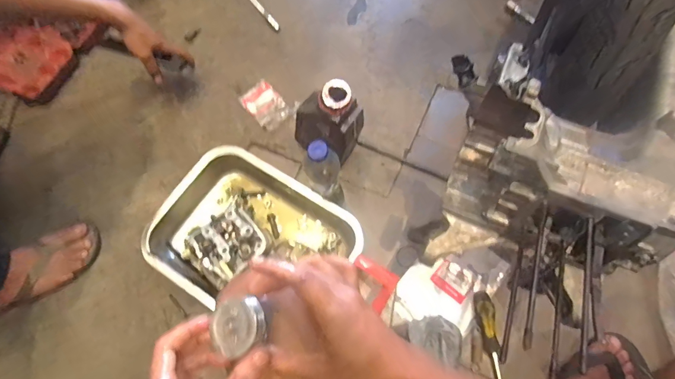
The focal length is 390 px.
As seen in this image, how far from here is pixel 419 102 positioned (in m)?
0.887

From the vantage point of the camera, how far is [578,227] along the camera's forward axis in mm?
465

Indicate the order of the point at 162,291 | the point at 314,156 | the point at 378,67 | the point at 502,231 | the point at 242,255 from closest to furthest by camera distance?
the point at 502,231 < the point at 314,156 < the point at 242,255 < the point at 162,291 < the point at 378,67

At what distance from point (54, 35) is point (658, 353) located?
1421 millimetres

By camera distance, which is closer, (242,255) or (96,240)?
(242,255)

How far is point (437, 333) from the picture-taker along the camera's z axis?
649 millimetres

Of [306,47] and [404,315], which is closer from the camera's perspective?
[404,315]

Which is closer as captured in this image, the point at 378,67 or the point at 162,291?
the point at 162,291

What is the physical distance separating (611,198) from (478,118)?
20.4 centimetres

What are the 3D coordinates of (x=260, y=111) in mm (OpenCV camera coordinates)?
(-171, -174, 876)

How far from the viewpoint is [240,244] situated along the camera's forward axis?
67.6cm

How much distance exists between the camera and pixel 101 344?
71.2 cm

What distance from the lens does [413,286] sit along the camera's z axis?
731 millimetres

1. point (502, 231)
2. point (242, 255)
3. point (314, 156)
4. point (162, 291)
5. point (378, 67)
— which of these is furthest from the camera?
point (378, 67)

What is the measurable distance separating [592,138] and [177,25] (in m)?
0.934

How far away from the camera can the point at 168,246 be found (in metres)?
0.747

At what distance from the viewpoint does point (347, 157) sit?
83.1 cm

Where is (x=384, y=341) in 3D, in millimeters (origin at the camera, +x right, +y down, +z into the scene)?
(37, 122, 316)

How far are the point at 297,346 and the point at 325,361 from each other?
2.49 inches

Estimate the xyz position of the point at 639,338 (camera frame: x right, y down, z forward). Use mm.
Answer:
(536, 264, 697)

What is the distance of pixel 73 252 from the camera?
722 millimetres

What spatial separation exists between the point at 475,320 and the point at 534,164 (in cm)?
39.4

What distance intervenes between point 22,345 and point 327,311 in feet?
2.385
